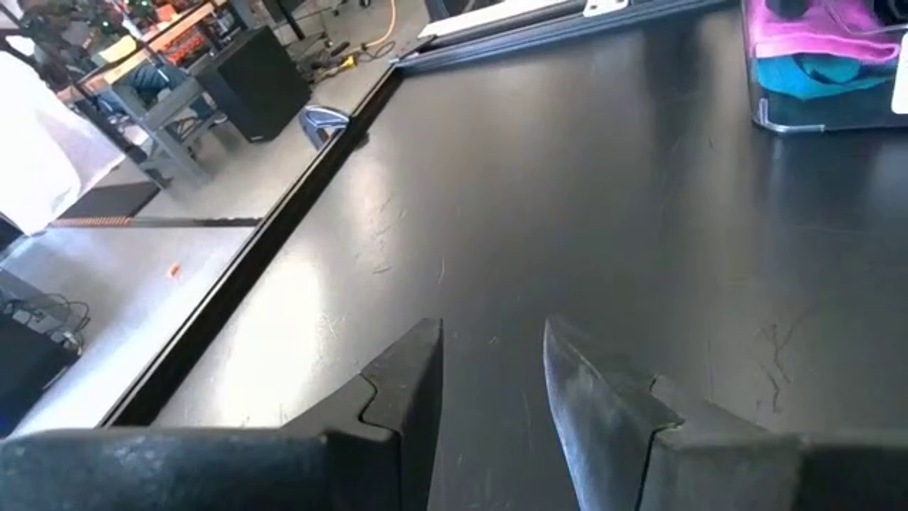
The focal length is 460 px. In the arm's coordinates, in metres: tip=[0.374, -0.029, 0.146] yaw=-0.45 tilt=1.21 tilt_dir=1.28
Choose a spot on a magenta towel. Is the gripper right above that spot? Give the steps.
Magenta towel: at (812, 34)
Going straight down, the gripper lands: below the image
Offset right in the image ≈ 0.190 m
Offset up in the image ≈ 0.230 m
Image right, in the arm's axes = (cos(yaw), sin(yaw)) = (cos(-0.45), sin(-0.45)) = (0.900, -0.435)
Image up, in the arm's axes = (-sin(yaw), cos(yaw)) = (0.435, 0.900)
Move = offset right × image right + offset up × image up = 0.190 × (0.900, -0.435) + 0.230 × (0.435, 0.900) = (0.271, 0.124) m
New position = tip + move = (0.374, -0.029) + (0.271, 0.124) = (0.645, 0.095) m
Distance to move = √(0.271² + 0.124²) = 0.298 m
Lined up (within 0.02 m)? 0.298 ≥ 0.02, so no
